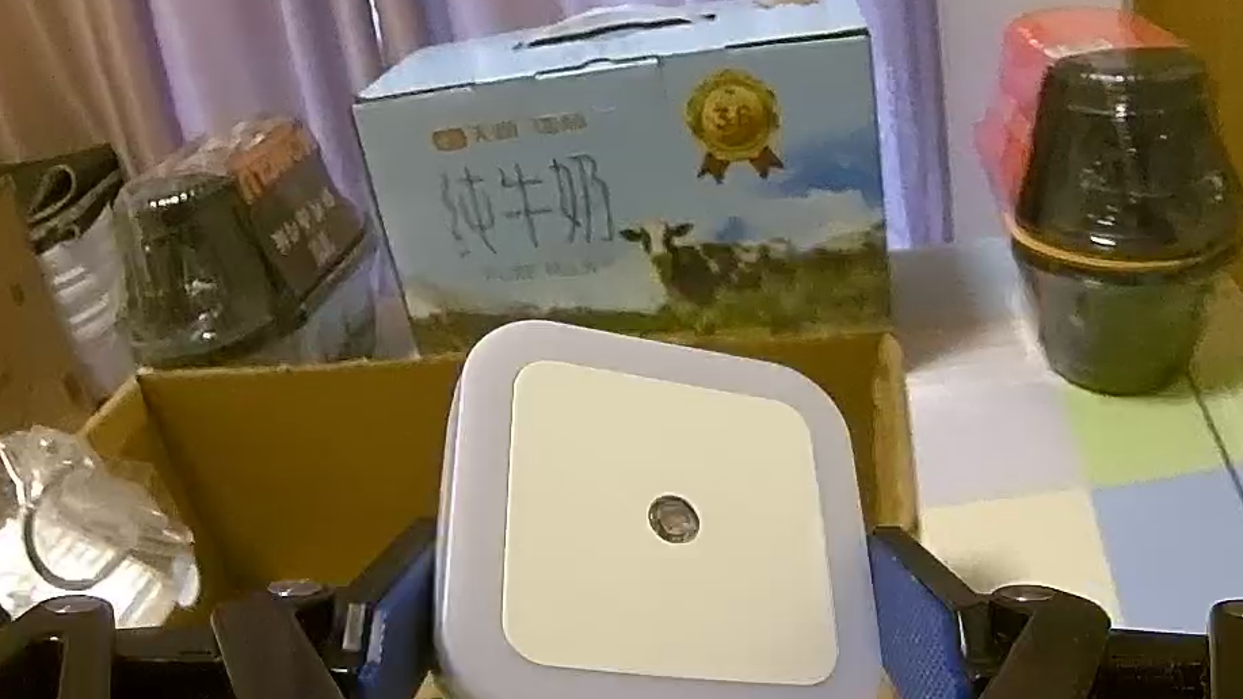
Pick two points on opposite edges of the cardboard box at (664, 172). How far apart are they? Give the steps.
Actual size ≈ 27.3 cm
Edges: (375, 195), (879, 155)
Size in pixels = sqrt((879 - 375)^2 + (195 - 155)^2) = 506 px
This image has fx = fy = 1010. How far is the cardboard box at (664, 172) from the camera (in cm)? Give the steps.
Depth = focal length * actual size / size in pixels = 1010 * 27.3 / 506 = 54.5 cm
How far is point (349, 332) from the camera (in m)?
0.632
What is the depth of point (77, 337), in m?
1.418
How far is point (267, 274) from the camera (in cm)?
56.2
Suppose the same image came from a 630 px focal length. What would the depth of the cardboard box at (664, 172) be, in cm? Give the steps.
Depth = focal length * actual size / size in pixels = 630 * 27.3 / 506 = 34.0 cm
